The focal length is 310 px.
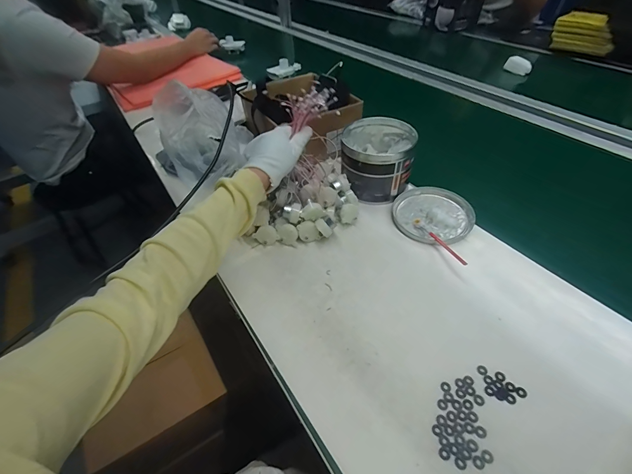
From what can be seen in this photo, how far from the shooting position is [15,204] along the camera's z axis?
1.61 m

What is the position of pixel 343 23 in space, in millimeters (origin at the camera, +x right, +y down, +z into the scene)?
(159, -1213, 1740)

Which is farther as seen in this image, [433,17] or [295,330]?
[433,17]

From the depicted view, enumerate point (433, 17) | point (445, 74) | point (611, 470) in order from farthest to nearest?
point (433, 17) → point (445, 74) → point (611, 470)

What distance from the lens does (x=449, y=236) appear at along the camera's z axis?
490 millimetres

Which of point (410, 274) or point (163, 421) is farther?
point (163, 421)

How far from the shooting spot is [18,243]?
4.330 ft

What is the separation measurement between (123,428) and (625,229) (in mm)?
1125

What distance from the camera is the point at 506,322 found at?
382 mm

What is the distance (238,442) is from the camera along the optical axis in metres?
0.70

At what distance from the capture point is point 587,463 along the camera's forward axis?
28.5 centimetres

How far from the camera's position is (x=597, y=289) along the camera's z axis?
0.77 metres

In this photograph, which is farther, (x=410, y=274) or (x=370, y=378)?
(x=410, y=274)

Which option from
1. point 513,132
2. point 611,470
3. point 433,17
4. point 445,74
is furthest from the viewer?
point 433,17

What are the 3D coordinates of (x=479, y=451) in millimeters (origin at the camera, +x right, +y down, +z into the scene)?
(159, 208, 295)

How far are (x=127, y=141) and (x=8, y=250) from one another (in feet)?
2.57

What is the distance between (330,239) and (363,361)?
0.644 ft

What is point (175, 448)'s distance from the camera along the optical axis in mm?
595

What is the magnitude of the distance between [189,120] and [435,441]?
25.84 inches

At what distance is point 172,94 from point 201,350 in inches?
19.67

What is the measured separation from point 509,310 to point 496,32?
1328 millimetres

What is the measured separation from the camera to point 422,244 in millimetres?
478

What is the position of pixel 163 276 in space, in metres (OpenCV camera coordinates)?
(-0.156, 0.041, 0.315)
